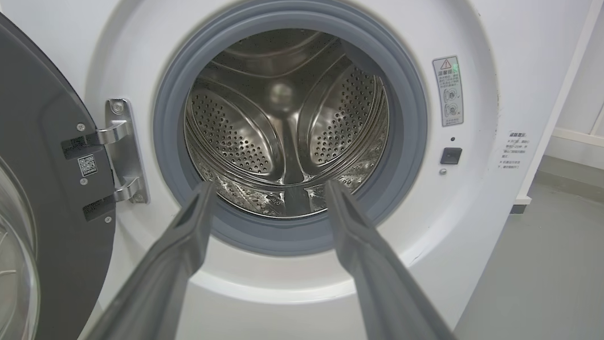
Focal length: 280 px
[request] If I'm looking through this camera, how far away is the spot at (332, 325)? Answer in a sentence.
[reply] From where the picture was taken, the spot at (332, 325) is about 0.481 m away.
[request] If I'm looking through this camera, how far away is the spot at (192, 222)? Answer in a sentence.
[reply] From where the picture was taken, the spot at (192, 222) is about 0.091 m away.
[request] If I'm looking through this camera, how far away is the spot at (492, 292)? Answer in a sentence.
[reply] From where the picture was taken, the spot at (492, 292) is about 0.797 m away.
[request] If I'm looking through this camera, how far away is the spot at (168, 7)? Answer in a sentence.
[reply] From where the picture was taken, the spot at (168, 7) is about 0.281 m away.
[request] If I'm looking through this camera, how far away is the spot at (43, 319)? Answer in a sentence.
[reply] From where the picture was taken, the spot at (43, 319) is about 0.262 m away.
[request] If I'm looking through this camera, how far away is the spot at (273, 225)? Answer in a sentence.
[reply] From where the picture was taken, the spot at (273, 225) is about 0.477 m away.
